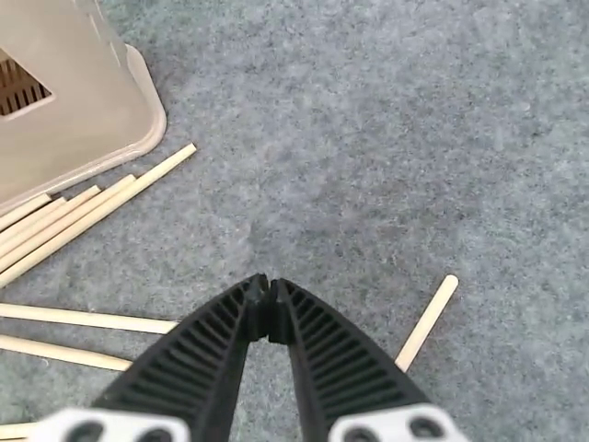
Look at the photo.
Q1. Estimate the true distance between the single chopstick near 425,322 and the surface at 242,167. Measure in cm. Digits only.
A1. 11.3

Q2. Checking: how far is the single chopstick near 425,322 from my camera right now (cm)? Digits only.
A2. 17.6

Q3. The surface at 542,123 is further than the surface at 426,411 by how much (cm)? Digits only.
A3. 12.2

